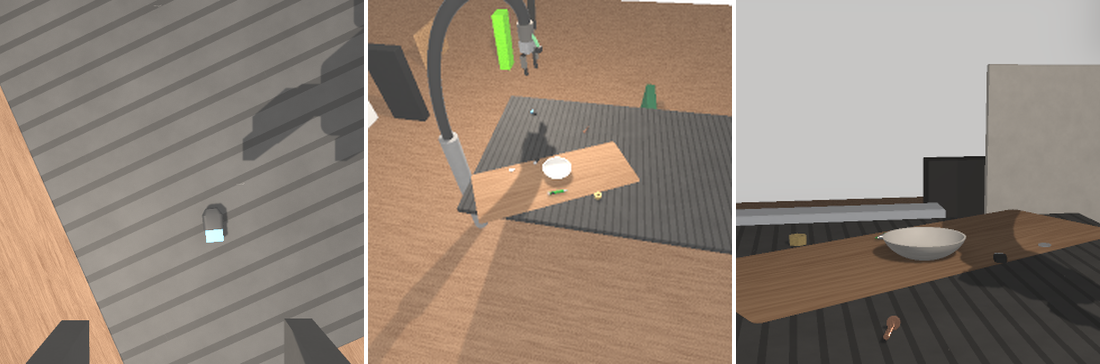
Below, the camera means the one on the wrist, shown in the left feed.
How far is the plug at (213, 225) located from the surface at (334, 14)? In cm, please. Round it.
25 cm
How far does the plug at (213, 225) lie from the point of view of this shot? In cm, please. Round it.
31 cm
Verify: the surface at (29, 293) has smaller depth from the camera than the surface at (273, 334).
nope
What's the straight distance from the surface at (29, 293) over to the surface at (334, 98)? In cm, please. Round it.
114 cm
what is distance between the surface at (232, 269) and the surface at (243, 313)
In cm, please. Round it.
5 cm
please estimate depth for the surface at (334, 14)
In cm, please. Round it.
32 cm
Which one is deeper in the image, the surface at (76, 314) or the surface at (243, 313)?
the surface at (76, 314)
